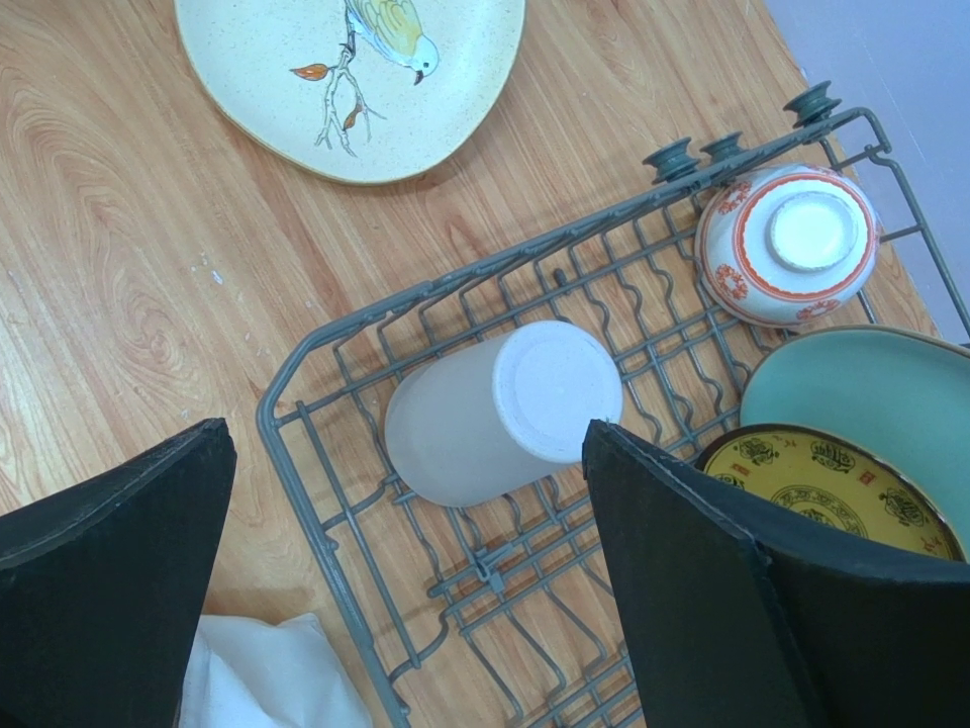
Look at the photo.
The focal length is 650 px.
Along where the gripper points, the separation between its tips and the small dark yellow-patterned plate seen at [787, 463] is 11.3 centimetres.
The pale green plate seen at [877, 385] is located 32.5 centimetres from the end effector's fingertips.
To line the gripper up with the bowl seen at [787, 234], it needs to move 23.1 centimetres right.
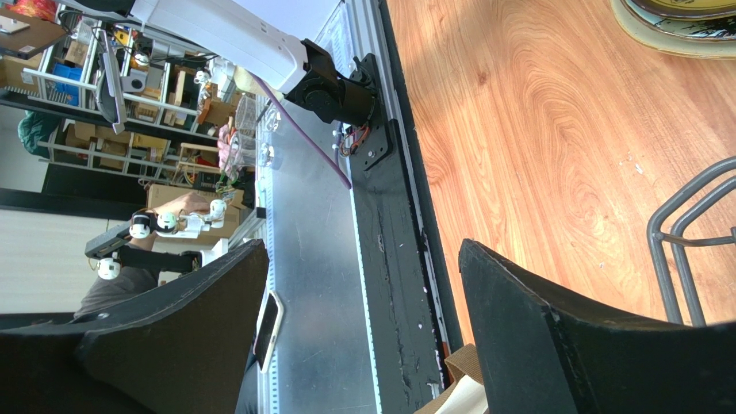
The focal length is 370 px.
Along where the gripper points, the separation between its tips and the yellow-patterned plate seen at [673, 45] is 16.0 centimetres.
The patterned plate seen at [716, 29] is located 26.7 centimetres from the end effector's fingertips.
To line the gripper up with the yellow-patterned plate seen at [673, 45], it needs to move 21.0 centimetres right.
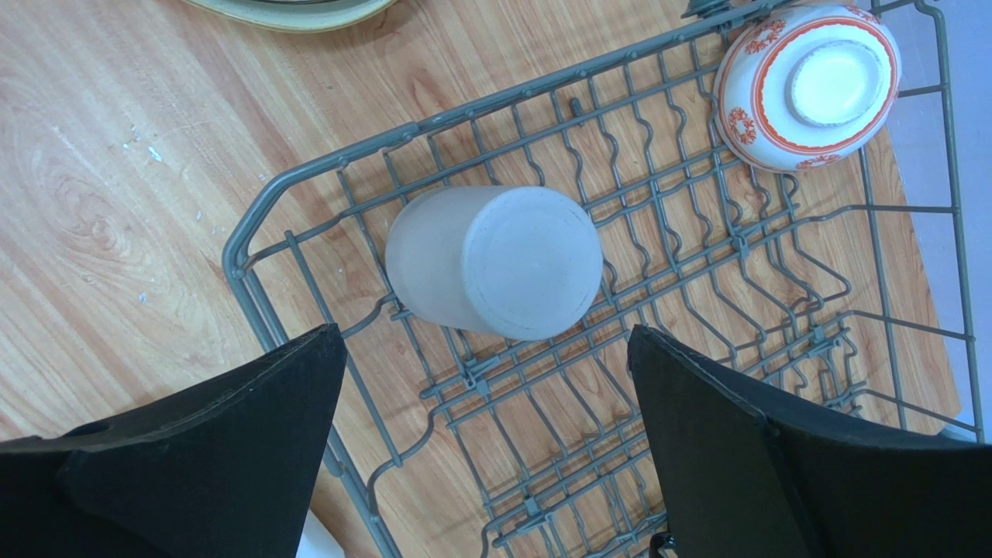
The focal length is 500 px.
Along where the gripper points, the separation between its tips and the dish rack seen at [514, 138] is 19.6 centimetres.
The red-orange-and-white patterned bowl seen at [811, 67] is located 27.9 centimetres from the end effector's fingertips.
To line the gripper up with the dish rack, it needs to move 1.7 centimetres right.
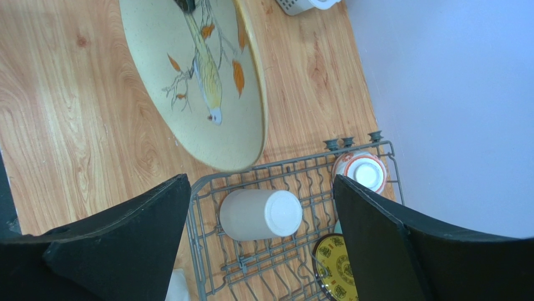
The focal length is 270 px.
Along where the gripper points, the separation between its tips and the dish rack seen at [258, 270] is 5.5 centimetres.
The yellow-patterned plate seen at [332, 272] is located 44.5 centimetres from the end effector's fingertips.
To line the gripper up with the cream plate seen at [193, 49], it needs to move 5.8 centimetres left.
